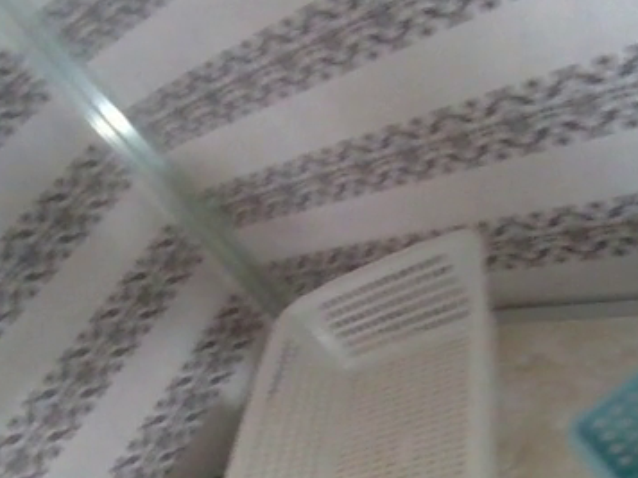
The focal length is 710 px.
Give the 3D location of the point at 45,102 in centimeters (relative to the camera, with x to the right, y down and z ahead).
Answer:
(-31.2, -15.4, 81.9)

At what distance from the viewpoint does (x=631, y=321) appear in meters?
0.64

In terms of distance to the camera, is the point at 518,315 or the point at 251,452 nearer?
the point at 251,452

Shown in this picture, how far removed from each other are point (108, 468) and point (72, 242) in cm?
26.7

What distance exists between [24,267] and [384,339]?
410 mm

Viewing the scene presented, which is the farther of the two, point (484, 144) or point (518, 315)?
point (518, 315)

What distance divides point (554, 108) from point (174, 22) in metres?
0.37

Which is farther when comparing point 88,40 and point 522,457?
point 88,40

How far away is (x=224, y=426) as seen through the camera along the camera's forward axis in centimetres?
92.6

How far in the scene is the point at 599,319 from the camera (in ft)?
2.20

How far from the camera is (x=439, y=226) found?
74.8 centimetres

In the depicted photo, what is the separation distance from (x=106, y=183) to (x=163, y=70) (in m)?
0.17

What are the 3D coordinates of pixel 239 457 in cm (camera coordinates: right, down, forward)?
(-7.7, 21.1, 66.5)

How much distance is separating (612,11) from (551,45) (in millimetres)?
52

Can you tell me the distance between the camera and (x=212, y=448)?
90.5 cm

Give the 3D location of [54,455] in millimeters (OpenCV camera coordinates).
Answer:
(-295, 242, 766)

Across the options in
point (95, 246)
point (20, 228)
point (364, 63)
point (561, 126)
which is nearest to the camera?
point (561, 126)

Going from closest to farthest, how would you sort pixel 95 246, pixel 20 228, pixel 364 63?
pixel 364 63 → pixel 20 228 → pixel 95 246

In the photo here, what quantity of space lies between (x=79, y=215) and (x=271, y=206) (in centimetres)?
22.5

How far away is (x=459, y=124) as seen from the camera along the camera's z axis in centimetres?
64.3

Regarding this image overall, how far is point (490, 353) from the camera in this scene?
2.005 feet

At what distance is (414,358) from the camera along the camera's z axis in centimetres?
77.5

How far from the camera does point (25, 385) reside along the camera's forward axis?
75.6 centimetres
